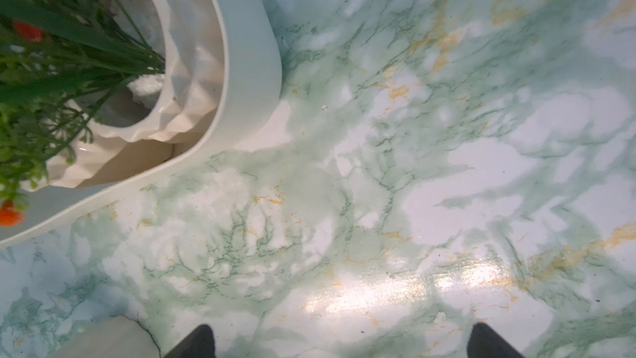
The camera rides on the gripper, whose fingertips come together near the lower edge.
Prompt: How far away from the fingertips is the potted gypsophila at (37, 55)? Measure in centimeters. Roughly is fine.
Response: 14

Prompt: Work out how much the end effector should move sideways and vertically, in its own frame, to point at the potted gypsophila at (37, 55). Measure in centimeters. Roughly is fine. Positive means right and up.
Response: (-11, 8)

